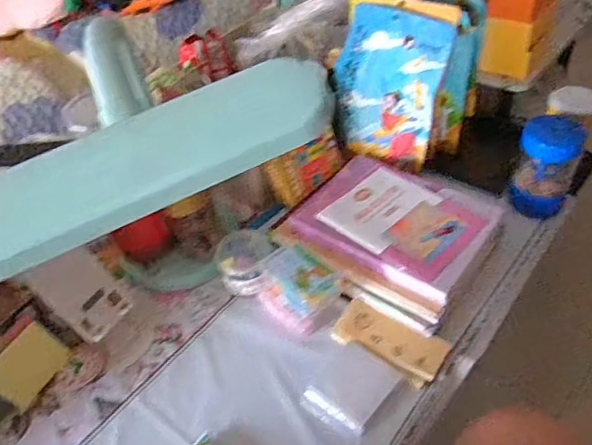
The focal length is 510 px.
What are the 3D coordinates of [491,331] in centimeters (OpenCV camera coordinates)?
(22.8, 12.7, 57.9)

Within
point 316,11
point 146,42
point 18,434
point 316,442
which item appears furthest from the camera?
point 146,42

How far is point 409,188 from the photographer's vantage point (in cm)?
69.4

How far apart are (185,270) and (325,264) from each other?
0.622 feet

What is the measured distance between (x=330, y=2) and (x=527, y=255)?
51.2 centimetres

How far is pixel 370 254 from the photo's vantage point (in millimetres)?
623

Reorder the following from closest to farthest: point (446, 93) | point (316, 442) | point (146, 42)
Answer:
point (316, 442) → point (446, 93) → point (146, 42)

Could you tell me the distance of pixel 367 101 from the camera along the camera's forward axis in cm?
74.5

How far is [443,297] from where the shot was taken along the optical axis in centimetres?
57.0

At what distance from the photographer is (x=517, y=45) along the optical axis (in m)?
0.779

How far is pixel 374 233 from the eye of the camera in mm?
649

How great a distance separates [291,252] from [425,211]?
0.618 feet

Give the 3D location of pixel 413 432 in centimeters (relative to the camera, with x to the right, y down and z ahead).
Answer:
(12.2, 21.8, 51.9)

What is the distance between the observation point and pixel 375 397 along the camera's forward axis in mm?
541

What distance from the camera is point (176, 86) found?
808 mm

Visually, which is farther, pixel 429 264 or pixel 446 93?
pixel 446 93

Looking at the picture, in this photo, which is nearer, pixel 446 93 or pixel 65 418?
pixel 65 418

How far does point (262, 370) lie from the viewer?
1.930ft

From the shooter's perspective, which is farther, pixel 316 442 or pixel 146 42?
pixel 146 42

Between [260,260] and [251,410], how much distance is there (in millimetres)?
176

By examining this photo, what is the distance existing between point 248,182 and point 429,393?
15.22 inches

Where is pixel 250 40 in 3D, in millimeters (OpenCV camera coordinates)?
(-81, -325, 925)

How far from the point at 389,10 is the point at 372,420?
1.730ft
